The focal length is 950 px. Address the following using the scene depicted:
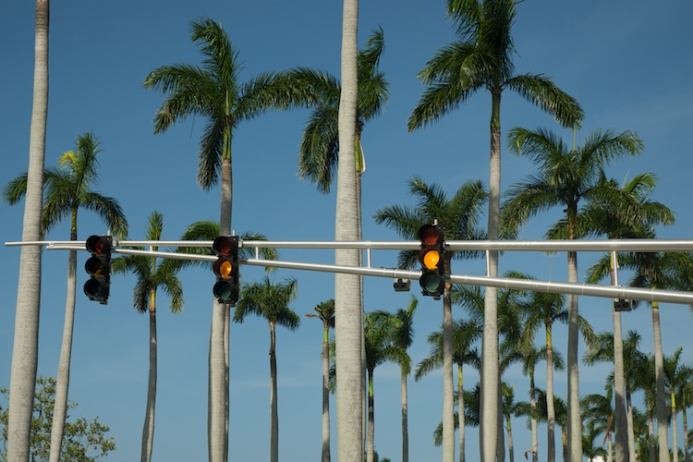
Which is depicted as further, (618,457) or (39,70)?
(618,457)

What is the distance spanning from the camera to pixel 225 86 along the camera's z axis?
34531 mm

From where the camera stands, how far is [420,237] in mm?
13109

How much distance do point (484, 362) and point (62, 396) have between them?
19880mm

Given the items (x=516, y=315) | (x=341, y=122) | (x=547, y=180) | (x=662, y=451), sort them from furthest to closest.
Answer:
(x=516, y=315) → (x=662, y=451) → (x=547, y=180) → (x=341, y=122)

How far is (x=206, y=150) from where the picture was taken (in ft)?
119

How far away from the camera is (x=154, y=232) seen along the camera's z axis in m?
48.2

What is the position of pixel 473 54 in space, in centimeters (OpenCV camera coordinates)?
(425, -592, 3181)

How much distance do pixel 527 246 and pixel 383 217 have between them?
3146 cm

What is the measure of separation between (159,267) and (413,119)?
75.8ft

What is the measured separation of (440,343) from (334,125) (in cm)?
3180

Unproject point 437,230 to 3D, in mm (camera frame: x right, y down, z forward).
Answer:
(1258, -6, 13148)

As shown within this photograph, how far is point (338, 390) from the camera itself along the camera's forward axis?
776 inches

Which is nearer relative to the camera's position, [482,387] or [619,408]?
[482,387]

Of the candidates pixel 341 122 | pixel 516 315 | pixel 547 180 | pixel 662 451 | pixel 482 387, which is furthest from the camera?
pixel 516 315

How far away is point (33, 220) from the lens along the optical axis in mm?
23250

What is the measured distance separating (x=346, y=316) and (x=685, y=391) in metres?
62.5

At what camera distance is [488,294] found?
3012cm

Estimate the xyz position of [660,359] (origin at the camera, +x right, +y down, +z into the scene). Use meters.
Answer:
(16.71, 6.87, 50.66)

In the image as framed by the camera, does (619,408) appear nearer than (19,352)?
No

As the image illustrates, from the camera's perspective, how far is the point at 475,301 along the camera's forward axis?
51531 mm

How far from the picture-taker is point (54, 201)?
135 feet

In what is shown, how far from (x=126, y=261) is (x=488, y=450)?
27689 mm
